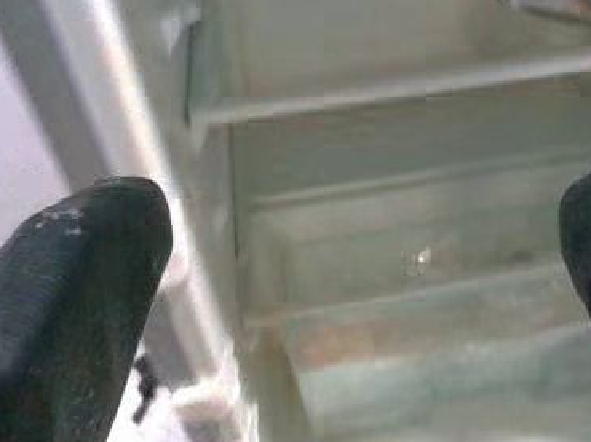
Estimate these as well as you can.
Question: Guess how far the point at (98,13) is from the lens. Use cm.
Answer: 19.9 centimetres

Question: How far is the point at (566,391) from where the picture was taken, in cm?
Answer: 60.9 centimetres

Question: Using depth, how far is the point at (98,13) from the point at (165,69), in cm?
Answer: 8.6 centimetres

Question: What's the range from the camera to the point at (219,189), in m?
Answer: 0.424 metres

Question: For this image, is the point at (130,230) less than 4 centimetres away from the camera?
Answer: no

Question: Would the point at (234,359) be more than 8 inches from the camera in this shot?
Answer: yes

